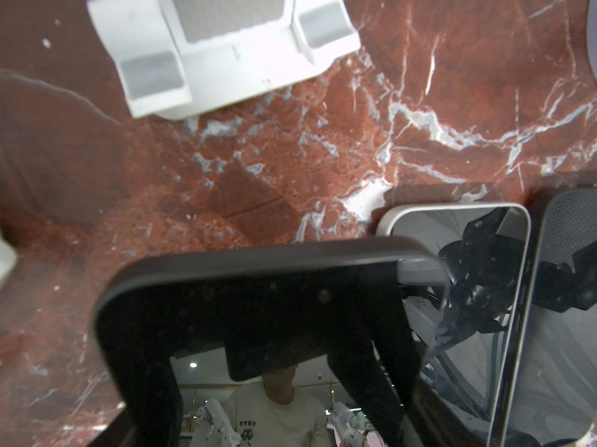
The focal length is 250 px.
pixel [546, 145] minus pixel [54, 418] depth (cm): 3.8
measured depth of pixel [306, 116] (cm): 9.2
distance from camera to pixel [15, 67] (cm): 6.7
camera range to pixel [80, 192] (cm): 7.7
